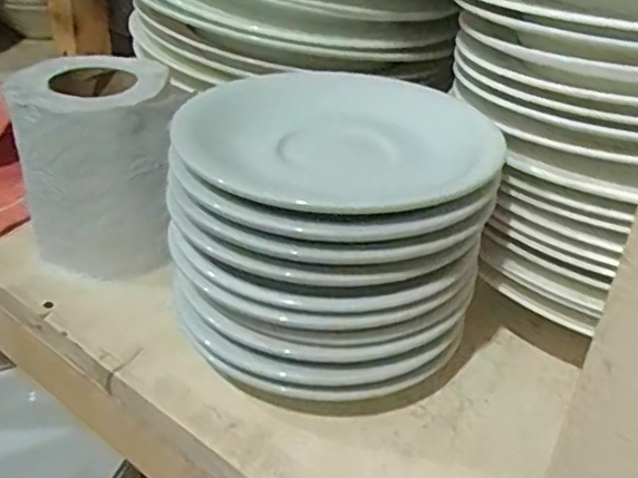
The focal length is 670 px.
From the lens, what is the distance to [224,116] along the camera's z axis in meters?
0.296

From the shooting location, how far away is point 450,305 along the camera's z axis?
0.283 metres

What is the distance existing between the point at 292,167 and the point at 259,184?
0.026 metres

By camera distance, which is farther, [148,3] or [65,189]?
[148,3]

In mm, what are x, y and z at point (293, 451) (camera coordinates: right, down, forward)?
(-10, 88, 275)

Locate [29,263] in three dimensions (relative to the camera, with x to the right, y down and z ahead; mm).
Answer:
(-160, 14, 370)

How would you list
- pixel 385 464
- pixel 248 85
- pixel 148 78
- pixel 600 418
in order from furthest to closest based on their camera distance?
pixel 148 78 → pixel 248 85 → pixel 385 464 → pixel 600 418

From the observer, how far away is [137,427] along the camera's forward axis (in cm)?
31.7

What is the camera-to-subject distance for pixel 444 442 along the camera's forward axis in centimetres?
28.6

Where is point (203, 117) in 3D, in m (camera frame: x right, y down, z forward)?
(-0.050, -0.052, 0.287)

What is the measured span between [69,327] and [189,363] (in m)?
0.066

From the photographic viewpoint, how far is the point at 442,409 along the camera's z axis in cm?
30.3

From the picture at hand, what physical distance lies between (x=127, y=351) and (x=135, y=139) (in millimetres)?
106

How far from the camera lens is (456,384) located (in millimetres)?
316

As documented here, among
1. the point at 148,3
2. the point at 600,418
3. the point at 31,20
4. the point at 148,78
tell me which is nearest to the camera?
the point at 600,418

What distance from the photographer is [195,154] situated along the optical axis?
0.268 m

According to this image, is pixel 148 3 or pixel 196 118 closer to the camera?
pixel 196 118

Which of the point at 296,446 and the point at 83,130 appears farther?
the point at 83,130

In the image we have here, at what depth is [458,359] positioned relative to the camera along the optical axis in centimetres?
32.8

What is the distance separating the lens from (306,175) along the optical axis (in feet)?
0.889

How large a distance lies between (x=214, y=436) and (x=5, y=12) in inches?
23.73

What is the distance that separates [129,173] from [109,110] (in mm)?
35

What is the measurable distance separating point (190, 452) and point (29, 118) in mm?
176
